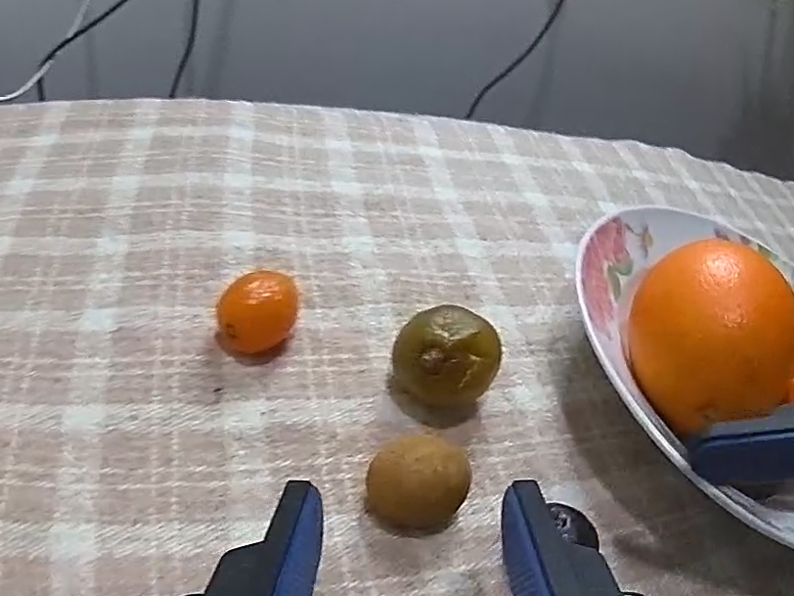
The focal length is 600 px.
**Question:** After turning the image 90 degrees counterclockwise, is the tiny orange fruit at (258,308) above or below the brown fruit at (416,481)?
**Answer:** below

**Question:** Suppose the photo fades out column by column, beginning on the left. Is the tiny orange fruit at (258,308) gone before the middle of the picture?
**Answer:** yes

